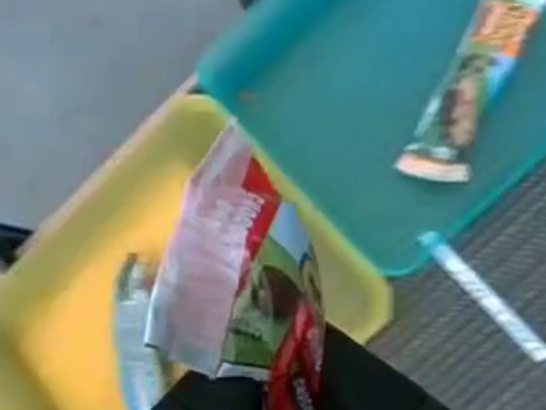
(1) Guess how far the point at (488, 235) is from the lens.
1) 223 millimetres 2) 391 millimetres
Solution: 2
(2) What's the 3D distance the red-and-silver granola bar at (232, 266) to the point at (539, 183)?
1) 196 millimetres 2) 351 millimetres
Solution: 2
(3) closer one? the point at (539, 183) / the red-and-silver granola bar at (232, 266)
1) the point at (539, 183) 2) the red-and-silver granola bar at (232, 266)
Solution: 2
(4) Which would the camera see as farther away: the point at (37, 345) or the point at (130, 50)?
1) the point at (130, 50) 2) the point at (37, 345)
Solution: 1
